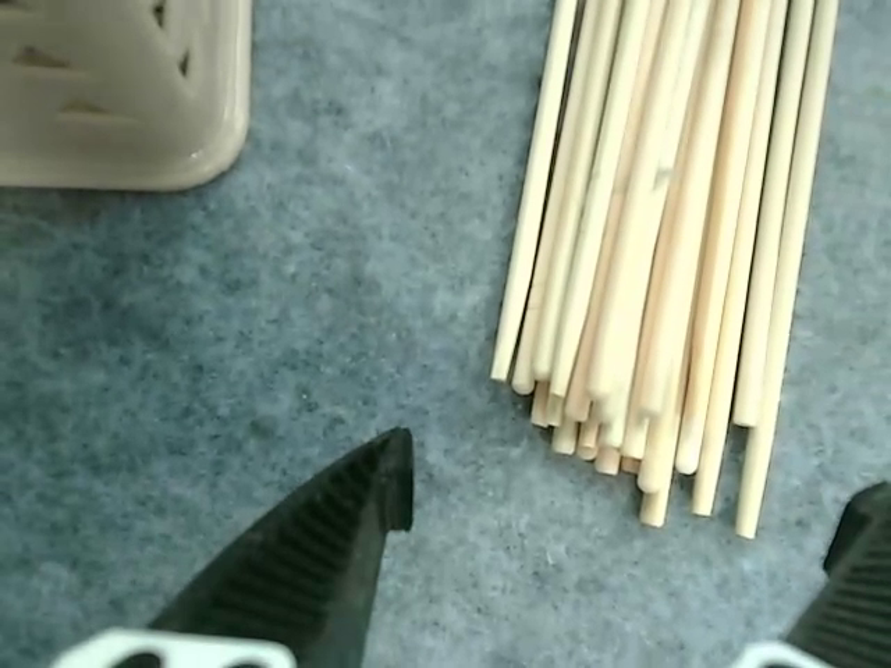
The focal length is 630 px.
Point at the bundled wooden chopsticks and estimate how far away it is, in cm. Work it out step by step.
Location: (655, 209)
Edges: (517, 227), (800, 272)
Size in the image = sqrt((800 - 517)**2 + (272 - 227)**2) = 287 px
Physical size ~ 7.3 cm
Depth = focal length * physical size / size in the image = 630 * 7.3 / 287 = 16.0 cm
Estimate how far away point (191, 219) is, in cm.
14.8
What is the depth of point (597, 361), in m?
0.139
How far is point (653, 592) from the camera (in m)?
0.149
